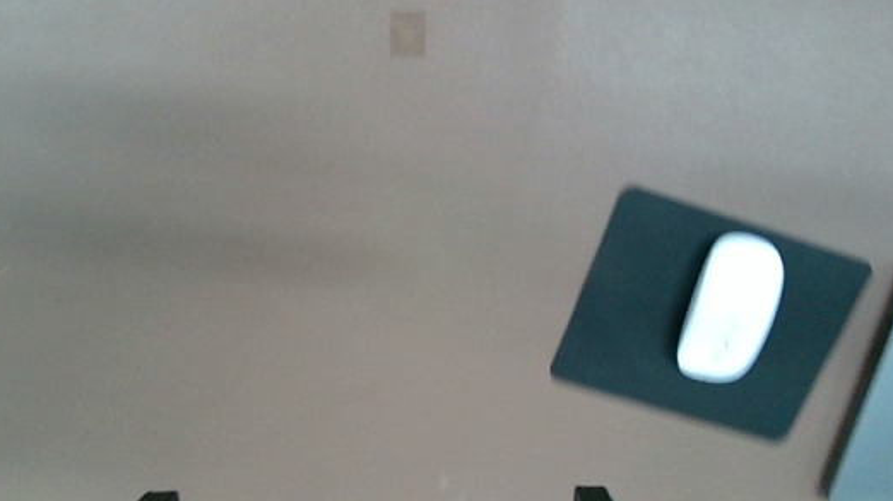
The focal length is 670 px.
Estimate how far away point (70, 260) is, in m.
0.492
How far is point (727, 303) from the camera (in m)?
0.479
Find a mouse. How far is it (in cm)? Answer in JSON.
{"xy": [729, 308], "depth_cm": 48.1}
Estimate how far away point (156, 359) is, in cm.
51.4
